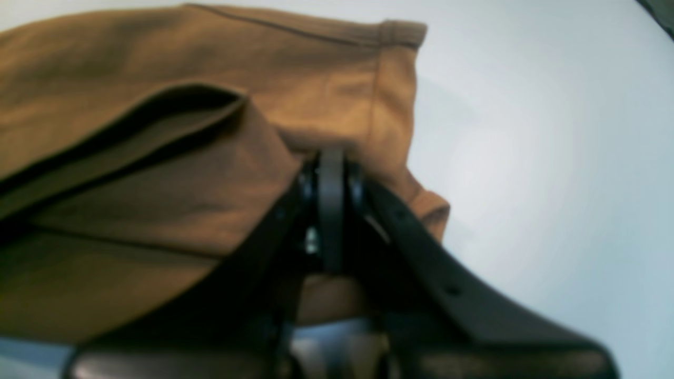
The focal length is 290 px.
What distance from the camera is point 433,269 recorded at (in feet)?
0.205

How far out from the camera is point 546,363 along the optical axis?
0.115 feet

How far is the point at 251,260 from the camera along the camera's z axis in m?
0.065

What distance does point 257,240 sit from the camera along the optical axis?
0.238ft

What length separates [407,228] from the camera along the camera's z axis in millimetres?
77

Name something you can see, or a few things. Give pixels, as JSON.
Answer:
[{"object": "brown T-shirt", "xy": [158, 158]}]

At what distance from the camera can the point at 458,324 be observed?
48mm

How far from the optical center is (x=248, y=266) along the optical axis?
6.3 cm
